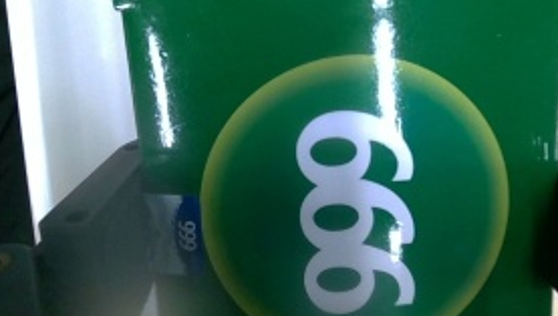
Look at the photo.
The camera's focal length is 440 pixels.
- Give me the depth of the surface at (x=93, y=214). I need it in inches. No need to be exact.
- About 3in.
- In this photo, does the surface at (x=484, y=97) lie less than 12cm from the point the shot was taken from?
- yes
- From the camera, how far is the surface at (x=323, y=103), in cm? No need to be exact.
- Maybe 7cm.
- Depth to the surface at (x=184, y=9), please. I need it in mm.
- About 72mm from the camera.
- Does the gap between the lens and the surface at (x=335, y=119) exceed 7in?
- no
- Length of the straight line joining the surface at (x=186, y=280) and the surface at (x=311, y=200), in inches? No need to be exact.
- I get 1in.
